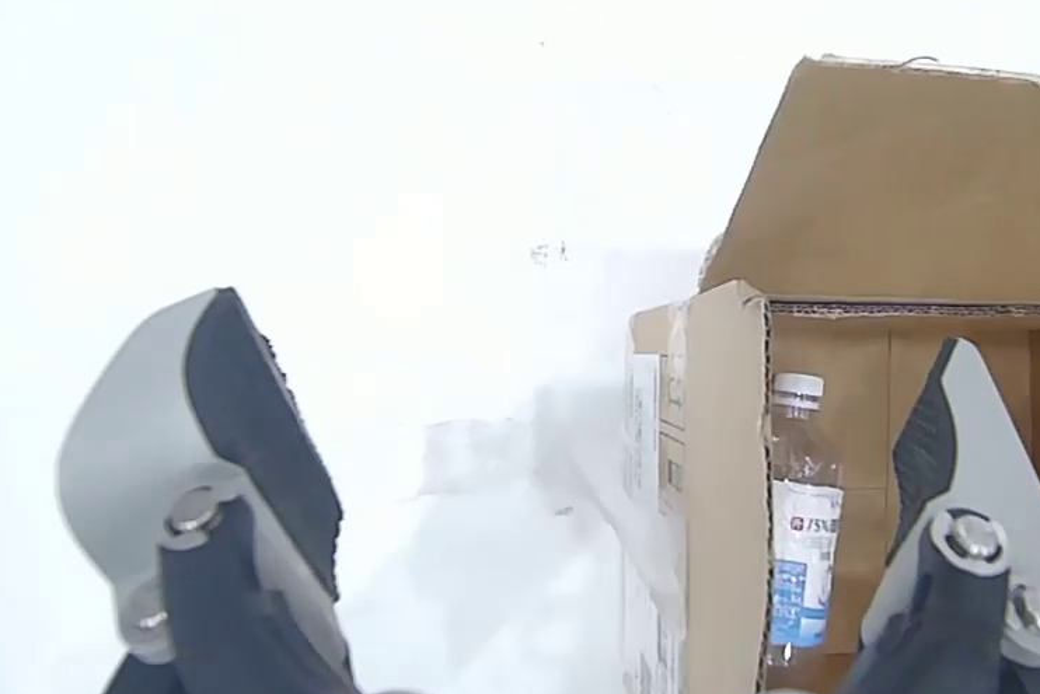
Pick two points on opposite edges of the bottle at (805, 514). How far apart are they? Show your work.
Actual size ~ 16.0 cm
Opposite edges: (802, 650), (809, 374)
Size in the image = sqrt((809 - 802)**2 + (650 - 374)**2) = 276 px
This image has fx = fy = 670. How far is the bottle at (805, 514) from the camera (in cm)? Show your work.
Distance from the camera = focal length * actual size / size in the image = 670 * 16.0 / 276 = 38.8 cm
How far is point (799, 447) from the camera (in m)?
0.410
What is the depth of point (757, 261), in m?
0.266
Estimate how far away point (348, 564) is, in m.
0.413
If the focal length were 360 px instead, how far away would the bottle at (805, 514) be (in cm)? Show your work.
Distance from the camera = focal length * actual size / size in the image = 360 * 16.0 / 276 = 20.9 cm
